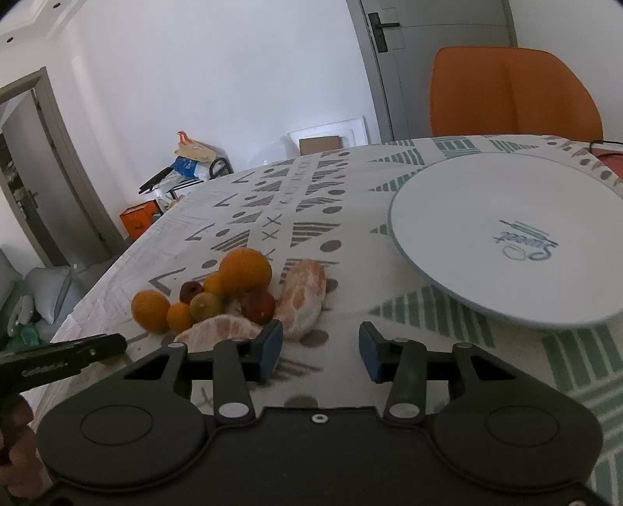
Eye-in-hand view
- Relative to the camera, is point (219, 323) farther off than point (351, 181)?
- No.
- Say the depth of point (302, 139).
- It's about 1.63 m away.
- distance camera point (305, 106)
- Maybe 1.52 m.
- Tell me the distance between point (97, 232) and point (219, 323).
- That's roughly 3.01 m.
- Need depth of point (97, 232) from the camera.
- Its depth is about 2.27 m.
- what is distance of point (316, 130) to the camera
- I'd estimate 1.59 m.
